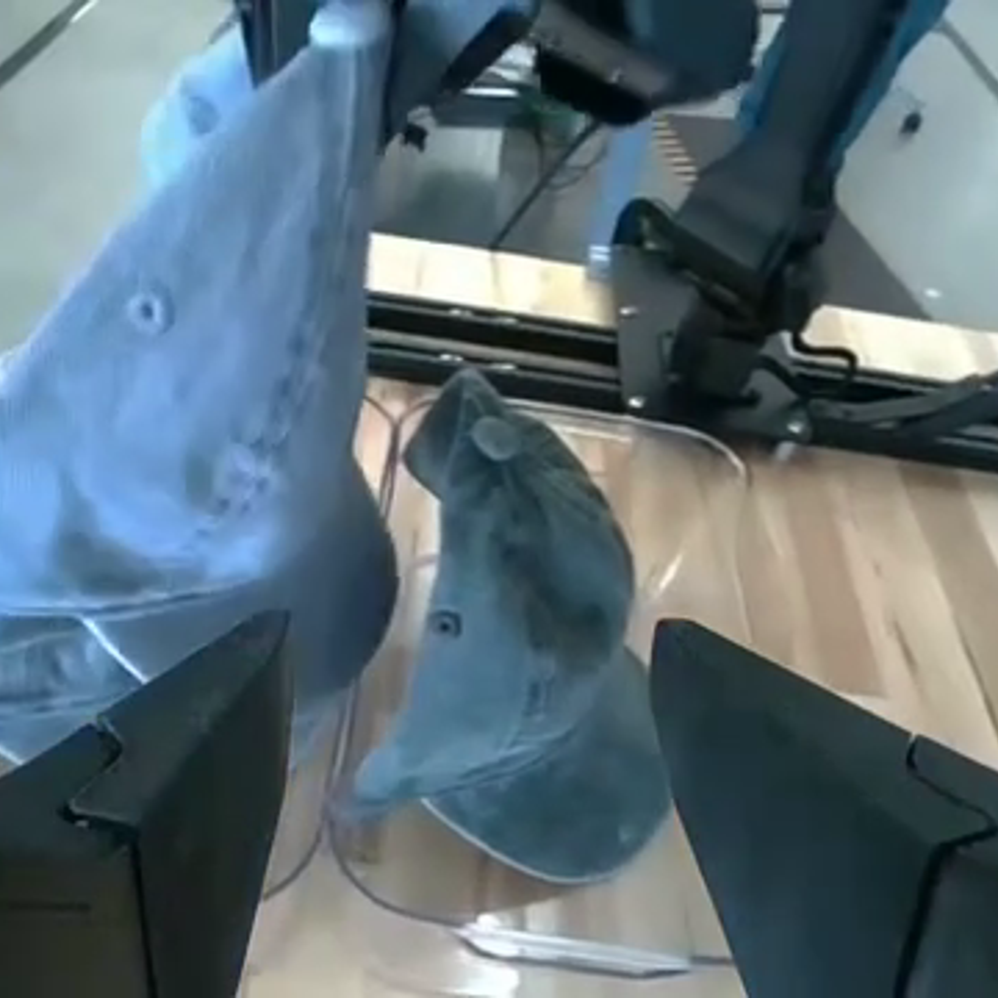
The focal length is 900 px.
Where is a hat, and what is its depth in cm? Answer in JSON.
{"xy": [522, 747], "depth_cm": 30.8}
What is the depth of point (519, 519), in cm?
29.8
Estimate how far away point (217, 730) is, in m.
0.075
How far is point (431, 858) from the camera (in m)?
0.397
